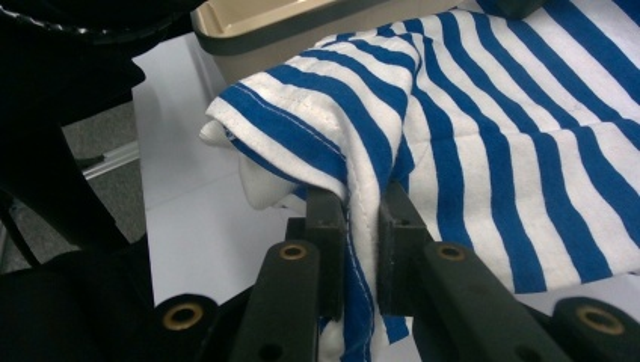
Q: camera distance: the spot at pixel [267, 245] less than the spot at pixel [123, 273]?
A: yes
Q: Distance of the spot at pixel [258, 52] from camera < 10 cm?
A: no
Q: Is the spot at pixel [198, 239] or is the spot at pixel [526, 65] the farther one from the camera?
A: The spot at pixel [198, 239] is the more distant one.
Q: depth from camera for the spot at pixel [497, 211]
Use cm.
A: Close to 13.1 cm.
